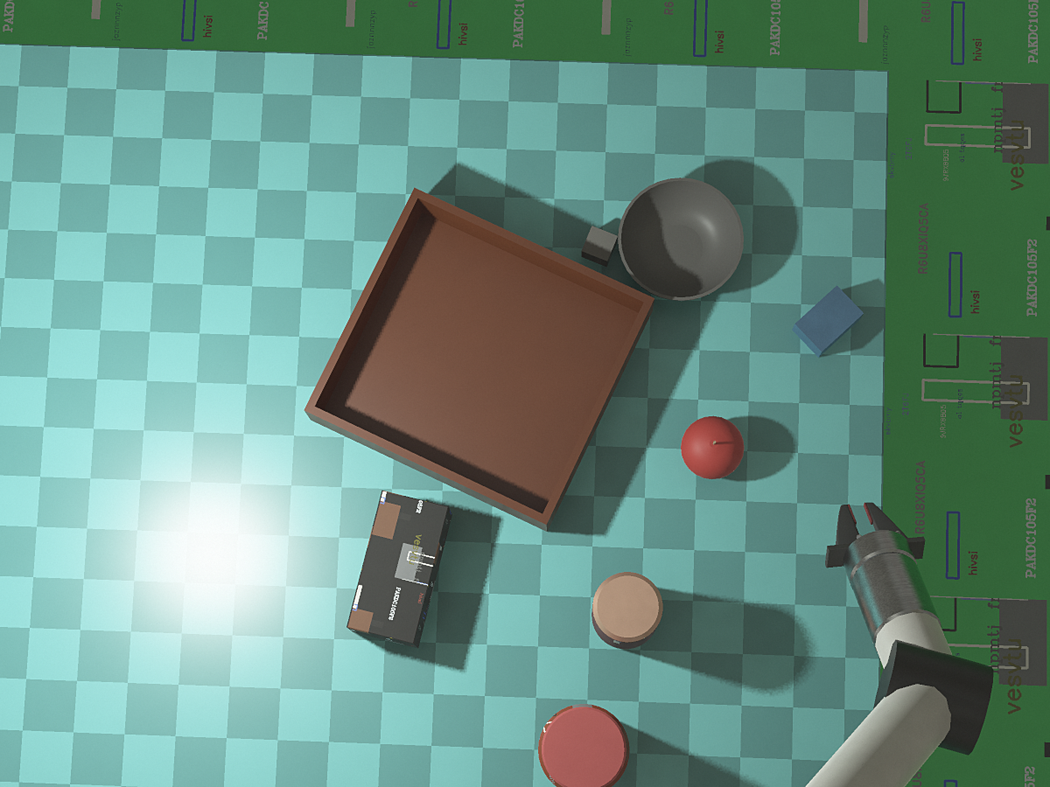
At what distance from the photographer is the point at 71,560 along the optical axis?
244.0 centimetres

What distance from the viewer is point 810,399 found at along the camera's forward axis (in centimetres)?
245.2

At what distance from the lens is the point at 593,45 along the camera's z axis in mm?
3496

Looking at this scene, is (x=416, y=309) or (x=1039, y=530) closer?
(x=416, y=309)

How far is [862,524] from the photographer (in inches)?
95.70

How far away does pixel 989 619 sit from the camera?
3.35 metres

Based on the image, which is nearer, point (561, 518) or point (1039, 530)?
point (561, 518)

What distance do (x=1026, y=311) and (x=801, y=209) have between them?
1031 millimetres

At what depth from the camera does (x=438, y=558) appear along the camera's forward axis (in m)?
2.40

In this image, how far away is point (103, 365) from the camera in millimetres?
2471

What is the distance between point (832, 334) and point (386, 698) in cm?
56.8

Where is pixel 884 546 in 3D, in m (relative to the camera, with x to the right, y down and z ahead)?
(0.307, 0.131, 2.094)

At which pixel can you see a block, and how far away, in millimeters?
(827,321), 2431 millimeters

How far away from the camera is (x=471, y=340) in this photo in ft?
8.09

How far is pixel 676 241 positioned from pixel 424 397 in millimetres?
299

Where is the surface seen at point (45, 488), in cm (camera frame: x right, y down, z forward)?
(-47.9, 9.5, 245.2)

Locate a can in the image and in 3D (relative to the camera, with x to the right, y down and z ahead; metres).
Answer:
(626, 610), at (0.096, 0.204, 2.300)

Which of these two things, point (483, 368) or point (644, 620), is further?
point (483, 368)

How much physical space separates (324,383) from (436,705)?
0.34 metres
